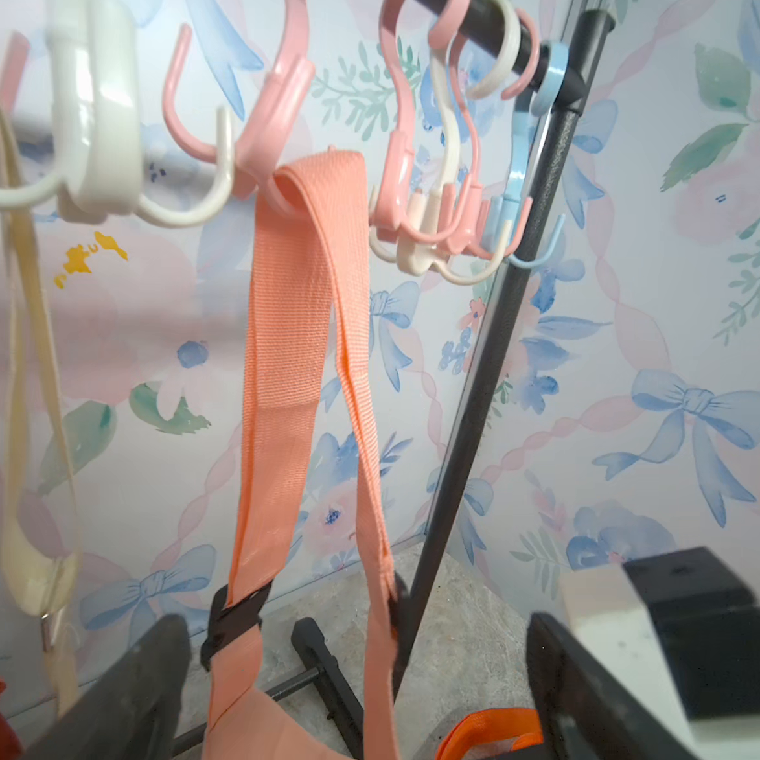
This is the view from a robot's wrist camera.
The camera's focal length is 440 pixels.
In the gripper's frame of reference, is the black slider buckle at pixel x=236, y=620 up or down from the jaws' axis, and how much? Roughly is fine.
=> down: 15 cm
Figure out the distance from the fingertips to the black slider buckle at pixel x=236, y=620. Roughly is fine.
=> 20 cm
